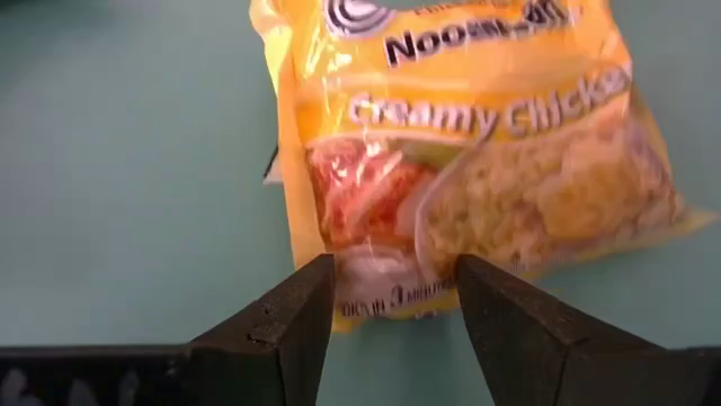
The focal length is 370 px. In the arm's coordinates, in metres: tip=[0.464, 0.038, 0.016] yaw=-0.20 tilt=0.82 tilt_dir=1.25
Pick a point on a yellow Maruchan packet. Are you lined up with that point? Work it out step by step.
Yellow Maruchan packet: pixel (471, 142)
Going straight down, the gripper lands at: (397, 270)
Gap right in the image ≈ 0.014 m
Gap up in the image ≈ 0.025 m
Image right, in the arm's axes = (cos(yaw), sin(yaw)) = (cos(-0.20), sin(-0.20)) = (0.980, -0.199)
Image up, in the arm's axes = (-sin(yaw), cos(yaw)) = (0.199, 0.980)
Move = gap right × image right + gap up × image up = 0.014 × (0.980, -0.199) + 0.025 × (0.199, 0.980) = (0.019, 0.022) m
Goal = tip + move = (0.464, 0.038) + (0.019, 0.022) = (0.483, 0.060) m
Length of the move = √(0.019² + 0.022²) = 0.029 m
Lined up (within 0.02 m)? 0.029 ≥ 0.02, so no
